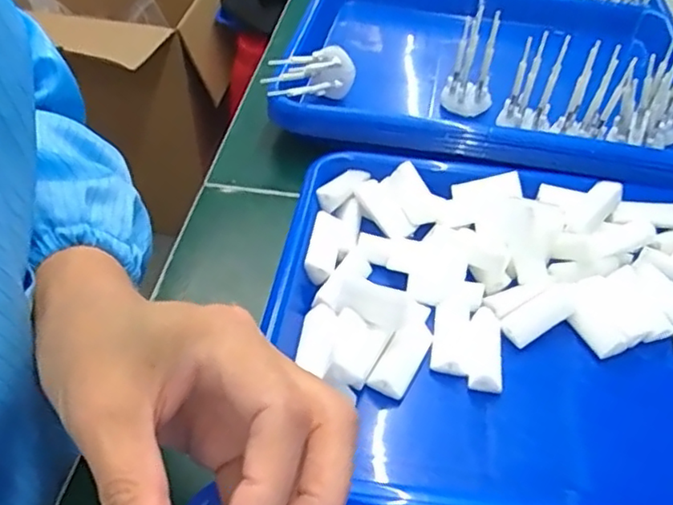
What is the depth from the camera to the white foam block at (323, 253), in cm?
37.0
